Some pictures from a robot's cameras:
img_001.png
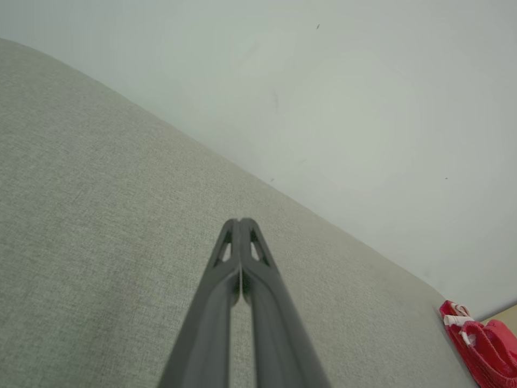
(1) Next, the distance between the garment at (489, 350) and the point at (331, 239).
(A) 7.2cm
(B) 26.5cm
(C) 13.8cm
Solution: (B)
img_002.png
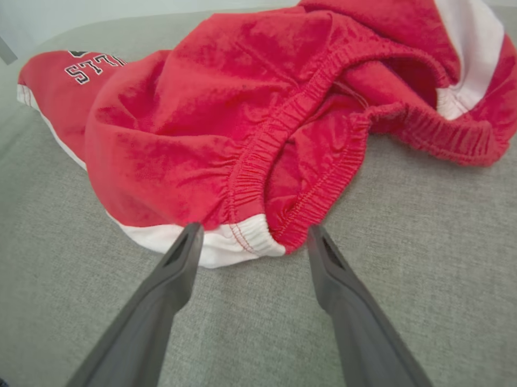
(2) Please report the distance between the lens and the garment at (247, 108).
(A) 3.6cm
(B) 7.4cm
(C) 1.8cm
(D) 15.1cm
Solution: (D)
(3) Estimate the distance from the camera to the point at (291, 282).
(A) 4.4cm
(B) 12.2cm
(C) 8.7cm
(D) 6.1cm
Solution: (B)
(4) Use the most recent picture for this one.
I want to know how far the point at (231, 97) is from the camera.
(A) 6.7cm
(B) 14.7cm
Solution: (B)
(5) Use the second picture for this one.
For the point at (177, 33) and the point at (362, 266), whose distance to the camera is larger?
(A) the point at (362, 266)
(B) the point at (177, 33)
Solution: (B)
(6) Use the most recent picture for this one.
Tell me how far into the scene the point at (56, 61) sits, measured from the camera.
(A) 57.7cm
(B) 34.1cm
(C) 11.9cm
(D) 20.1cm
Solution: (D)
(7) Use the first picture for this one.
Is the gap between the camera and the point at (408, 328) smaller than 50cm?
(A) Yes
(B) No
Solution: (A)
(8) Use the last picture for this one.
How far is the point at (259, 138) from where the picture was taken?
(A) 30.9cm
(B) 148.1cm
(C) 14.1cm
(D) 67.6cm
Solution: (C)
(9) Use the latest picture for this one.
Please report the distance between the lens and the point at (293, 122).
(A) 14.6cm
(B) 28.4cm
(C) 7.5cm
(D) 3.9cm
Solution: (A)
